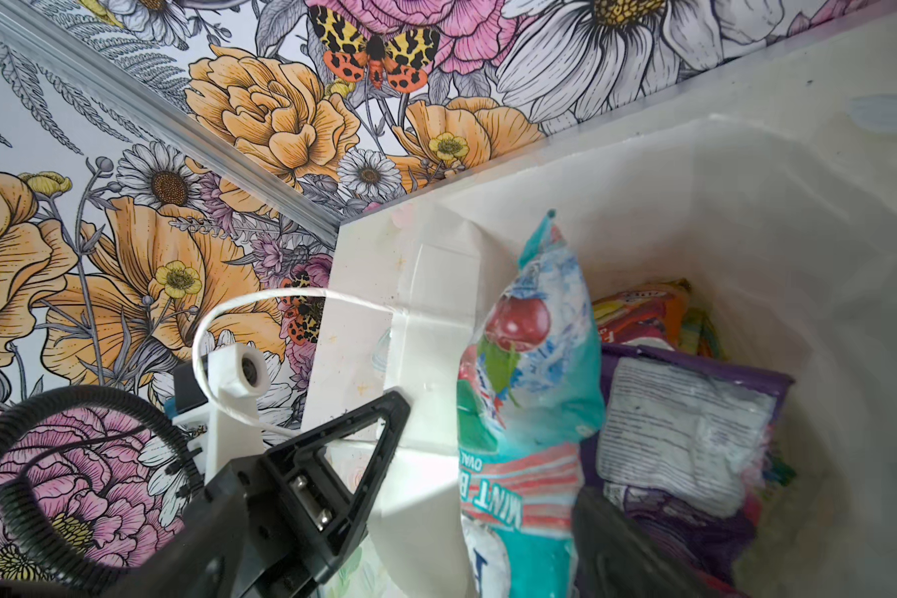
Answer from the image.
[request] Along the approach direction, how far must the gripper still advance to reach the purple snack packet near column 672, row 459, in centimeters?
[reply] 3.6 centimeters
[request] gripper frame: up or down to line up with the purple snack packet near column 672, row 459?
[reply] down
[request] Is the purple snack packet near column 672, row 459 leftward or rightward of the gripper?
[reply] right
